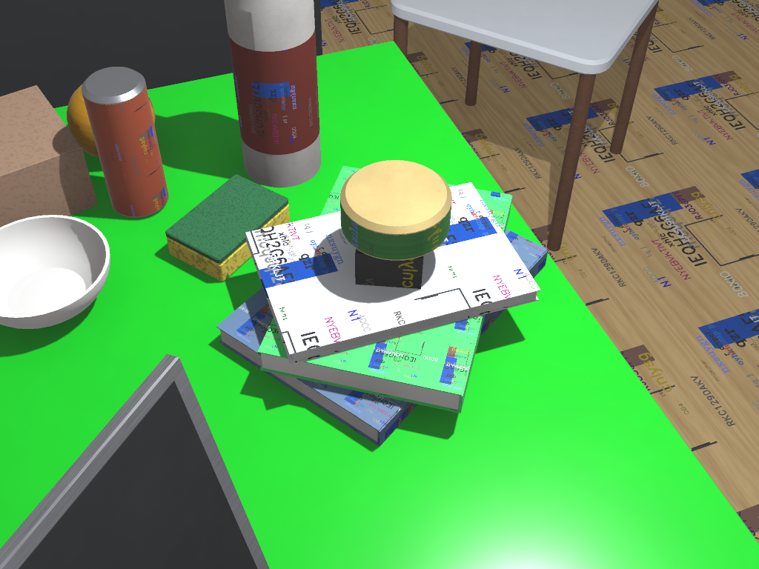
nearer the camera, the bowl at <50, 270> or the point at <12, 60>: The bowl at <50, 270>
the sponge at <225, 226> vs the can at <395, 210> farther: The sponge
the point at <14, 291> depth from viewpoint: 30.9 in
the point at <546, 187> camera range: 81.8 in
the point at <714, 314> ↔ the point at <257, 367> distance: 51.8 in
greater camera distance (the point at <714, 314>, the point at <257, 367>): The point at <714, 314>
farther from lens, the point at <337, 459> or the point at <144, 124>: The point at <144, 124>
